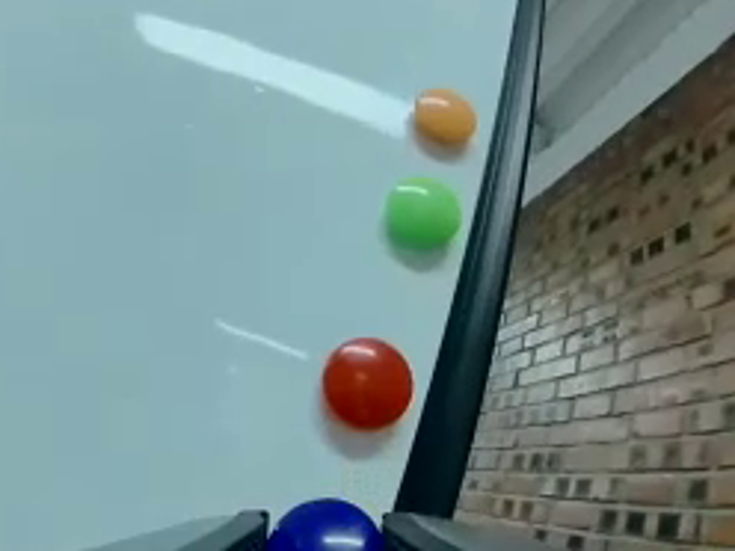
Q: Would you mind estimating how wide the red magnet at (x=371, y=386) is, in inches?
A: 1.1 in
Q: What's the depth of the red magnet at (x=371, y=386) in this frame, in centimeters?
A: 13.7 cm
